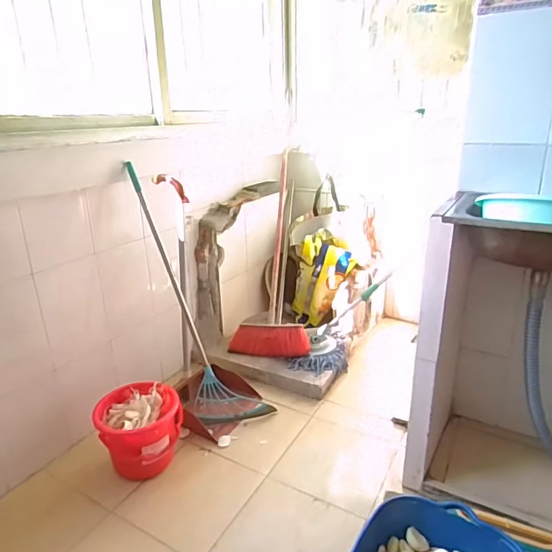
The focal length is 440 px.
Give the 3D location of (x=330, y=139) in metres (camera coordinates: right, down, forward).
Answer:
(0.278, -0.703, 2.255)

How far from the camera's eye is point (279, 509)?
115.6 cm

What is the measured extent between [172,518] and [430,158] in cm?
172.8

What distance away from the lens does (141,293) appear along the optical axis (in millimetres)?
1542

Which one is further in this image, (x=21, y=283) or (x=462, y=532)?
(x=21, y=283)

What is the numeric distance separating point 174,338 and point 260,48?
139.5 cm

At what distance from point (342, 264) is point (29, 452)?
1.313 m

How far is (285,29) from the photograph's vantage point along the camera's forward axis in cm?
205.0

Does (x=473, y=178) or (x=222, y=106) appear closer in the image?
(x=473, y=178)

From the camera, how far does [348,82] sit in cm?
210.1

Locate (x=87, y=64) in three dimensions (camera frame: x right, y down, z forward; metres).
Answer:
(-0.571, -0.643, 1.335)

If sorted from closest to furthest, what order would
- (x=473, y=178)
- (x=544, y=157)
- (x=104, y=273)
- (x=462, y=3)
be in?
(x=544, y=157), (x=473, y=178), (x=104, y=273), (x=462, y=3)

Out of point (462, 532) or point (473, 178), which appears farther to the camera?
point (473, 178)

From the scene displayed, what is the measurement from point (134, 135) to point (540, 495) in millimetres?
1596

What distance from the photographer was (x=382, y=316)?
2.187 metres

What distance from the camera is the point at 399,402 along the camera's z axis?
1595mm

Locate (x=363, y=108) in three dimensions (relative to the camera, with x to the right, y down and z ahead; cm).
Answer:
(42.4, -80.7, 212.1)

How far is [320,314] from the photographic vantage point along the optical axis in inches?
77.22

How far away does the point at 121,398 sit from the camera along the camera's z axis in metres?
1.322

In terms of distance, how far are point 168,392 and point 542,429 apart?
41.57 inches

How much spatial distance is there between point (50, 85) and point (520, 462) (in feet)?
5.815

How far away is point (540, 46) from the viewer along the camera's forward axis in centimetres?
108.4

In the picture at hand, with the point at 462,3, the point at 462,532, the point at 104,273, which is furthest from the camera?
the point at 462,3
